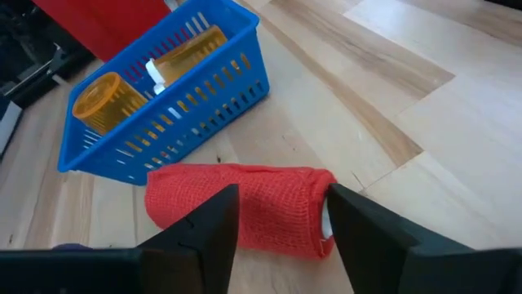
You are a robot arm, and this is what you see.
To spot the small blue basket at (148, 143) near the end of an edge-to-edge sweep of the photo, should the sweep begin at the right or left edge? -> Right
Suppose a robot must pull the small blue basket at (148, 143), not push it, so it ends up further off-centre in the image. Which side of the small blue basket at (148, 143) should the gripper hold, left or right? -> Left
